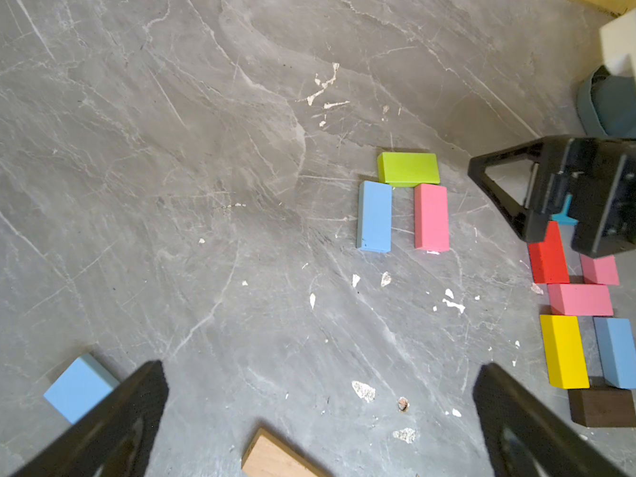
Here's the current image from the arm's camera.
If the gripper sweeps from the far left of the camera view to the far right, does it pass the green block at (x=405, y=170) after or before passing its current position?

after

If I tell the robot to shift its gripper leftward in the camera frame, will that help it reach the pink block at (x=430, y=195)?

no

